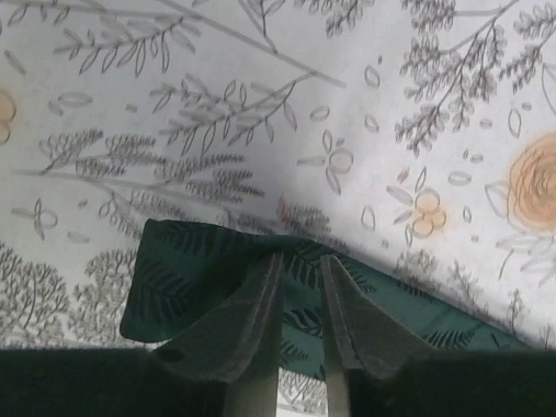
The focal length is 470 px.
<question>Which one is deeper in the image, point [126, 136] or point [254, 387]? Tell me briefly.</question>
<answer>I think point [126, 136].</answer>
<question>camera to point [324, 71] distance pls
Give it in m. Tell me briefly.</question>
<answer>I'd say 0.150m.</answer>
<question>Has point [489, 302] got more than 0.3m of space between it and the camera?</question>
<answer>No.</answer>
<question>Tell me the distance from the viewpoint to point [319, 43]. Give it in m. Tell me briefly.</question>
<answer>Approximately 0.147m.</answer>
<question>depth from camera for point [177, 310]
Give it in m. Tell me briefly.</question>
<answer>0.153m.</answer>
